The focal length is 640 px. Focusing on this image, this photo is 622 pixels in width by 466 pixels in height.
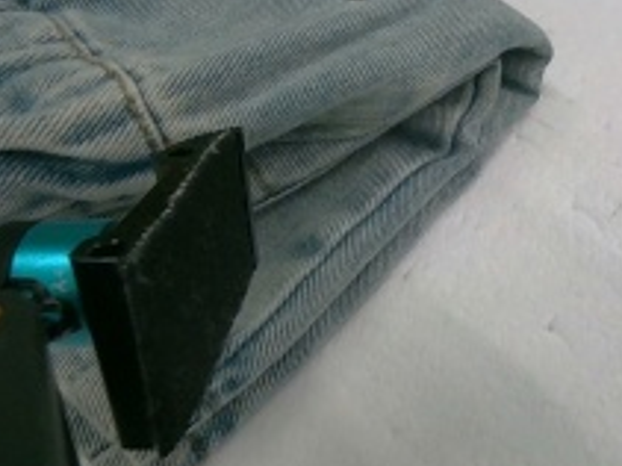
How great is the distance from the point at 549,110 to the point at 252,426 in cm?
12.6

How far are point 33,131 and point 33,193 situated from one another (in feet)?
0.04

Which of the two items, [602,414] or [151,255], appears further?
[602,414]

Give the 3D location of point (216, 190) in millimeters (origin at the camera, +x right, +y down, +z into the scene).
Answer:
(-13, -6, 96)

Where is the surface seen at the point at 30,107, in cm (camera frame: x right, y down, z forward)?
(-5.3, -2.4, 13.3)

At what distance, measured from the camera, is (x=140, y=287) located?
0.248 feet

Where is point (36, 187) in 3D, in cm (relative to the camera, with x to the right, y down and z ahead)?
(-5.0, -0.9, 13.0)

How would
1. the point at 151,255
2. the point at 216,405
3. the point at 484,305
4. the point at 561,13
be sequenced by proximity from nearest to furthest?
the point at 151,255 < the point at 216,405 < the point at 484,305 < the point at 561,13

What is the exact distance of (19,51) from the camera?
144mm

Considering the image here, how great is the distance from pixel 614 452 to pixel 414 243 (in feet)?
0.23

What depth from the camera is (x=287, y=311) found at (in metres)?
0.14

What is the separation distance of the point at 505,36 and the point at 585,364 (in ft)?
0.29

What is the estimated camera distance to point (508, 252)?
163 millimetres

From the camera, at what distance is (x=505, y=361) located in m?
0.15

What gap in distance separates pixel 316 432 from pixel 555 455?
0.05 metres

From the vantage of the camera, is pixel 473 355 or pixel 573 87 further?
pixel 573 87

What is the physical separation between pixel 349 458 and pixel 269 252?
0.05 m

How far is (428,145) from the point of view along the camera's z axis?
0.561 ft

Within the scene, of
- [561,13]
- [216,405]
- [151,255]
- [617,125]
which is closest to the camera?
[151,255]

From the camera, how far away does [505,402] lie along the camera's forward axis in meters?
0.14

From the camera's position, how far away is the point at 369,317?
0.517ft

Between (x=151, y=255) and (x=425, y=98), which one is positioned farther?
(x=425, y=98)

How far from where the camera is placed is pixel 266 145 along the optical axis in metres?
0.15
